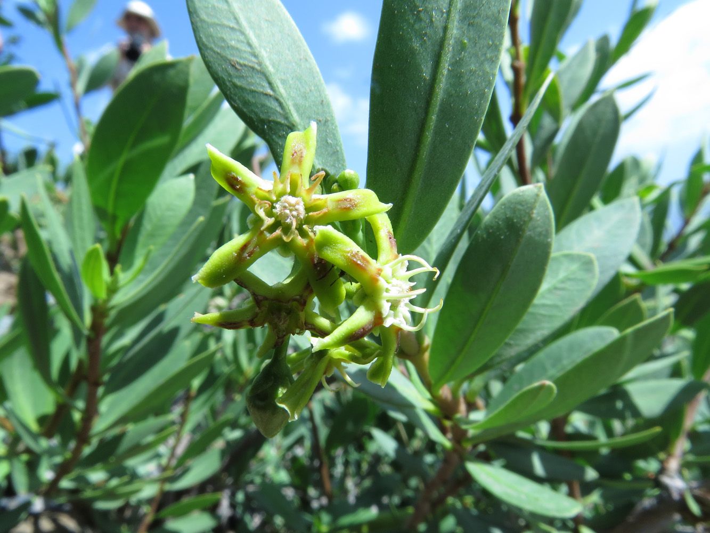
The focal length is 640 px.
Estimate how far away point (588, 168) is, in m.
0.185
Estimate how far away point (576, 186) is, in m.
0.188
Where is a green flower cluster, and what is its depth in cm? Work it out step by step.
Position in the image: (311, 280)
Edge pixels: (286, 139), (324, 382)
Size in the image = √((324 - 286)² + (382 - 139)²) = 246 px
Physical size ≈ 3.6 cm
Depth = focal length × physical size / size in the image = 640 × 3.6 / 246 = 9.4 cm
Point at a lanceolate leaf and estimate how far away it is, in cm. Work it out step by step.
Position in the image: (479, 197)
Edge pixels: (417, 304), (549, 75)
Size in the image = √((549 - 417)² + (304 - 75)²) = 264 px
Physical size ≈ 4.5 cm
Depth = focal length × physical size / size in the image = 640 × 4.5 / 264 = 10.9 cm
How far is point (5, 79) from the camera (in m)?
0.199
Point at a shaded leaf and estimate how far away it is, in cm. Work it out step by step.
Position in the image: (492, 284)
Edge pixels: (436, 388), (541, 186)
Size in the image = √((541 - 436)² + (388 - 186)²) = 228 px
Physical size ≈ 4.4 cm
Depth = focal length × physical size / size in the image = 640 × 4.4 / 228 = 12.4 cm
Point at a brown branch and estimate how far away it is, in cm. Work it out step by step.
Position in the image: (89, 401)
Edge pixels: (52, 492), (105, 310)
Size in the image = √((105 - 52)² + (492 - 310)²) = 190 px
Physical size ≈ 5.7 cm
Depth = focal length × physical size / size in the image = 640 × 5.7 / 190 = 19.2 cm
